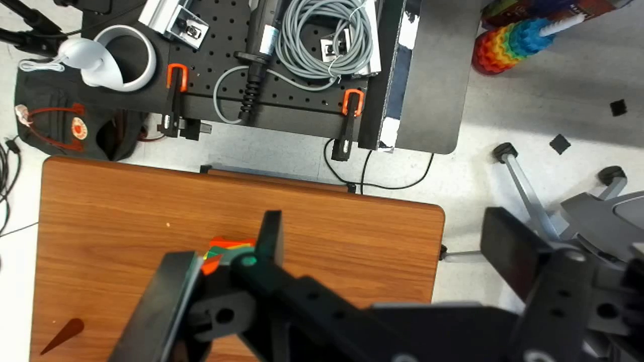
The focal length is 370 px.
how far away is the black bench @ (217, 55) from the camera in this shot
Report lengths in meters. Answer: 0.542 meters
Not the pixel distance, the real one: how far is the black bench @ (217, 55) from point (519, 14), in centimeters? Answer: 98.0 centimeters
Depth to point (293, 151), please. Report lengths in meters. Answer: 1.356 meters
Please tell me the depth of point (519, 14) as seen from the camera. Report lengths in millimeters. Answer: 1101 millimeters
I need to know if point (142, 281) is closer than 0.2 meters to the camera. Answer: Nope
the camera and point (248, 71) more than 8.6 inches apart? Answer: Yep
